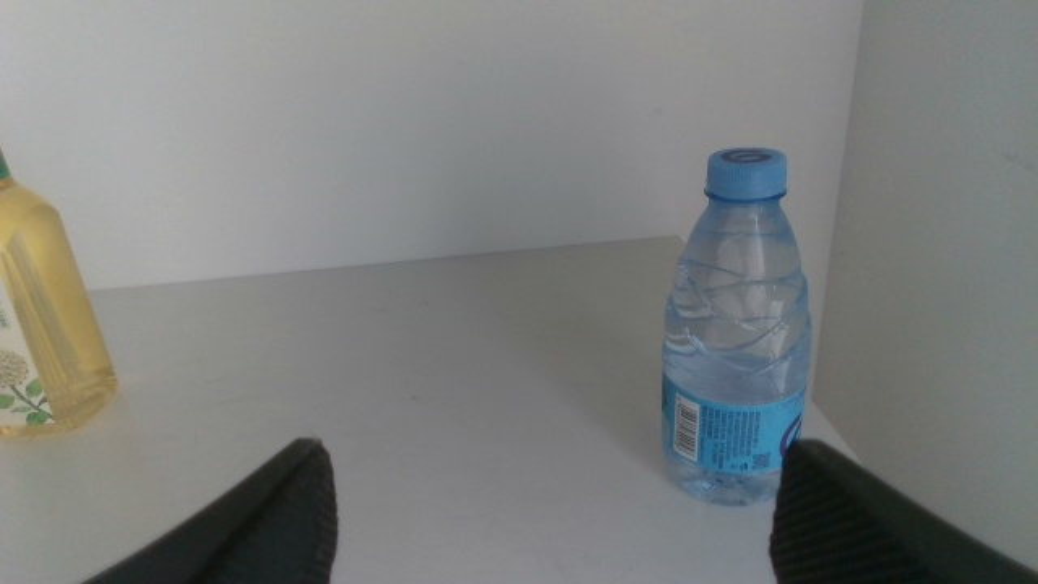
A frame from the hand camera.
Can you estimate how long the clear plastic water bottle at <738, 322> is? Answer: 0.163 metres
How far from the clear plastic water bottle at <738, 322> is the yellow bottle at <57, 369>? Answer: 0.385 metres
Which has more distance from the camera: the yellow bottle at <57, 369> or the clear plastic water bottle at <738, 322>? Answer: the yellow bottle
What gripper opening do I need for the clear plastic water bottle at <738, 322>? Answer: 0.062 metres
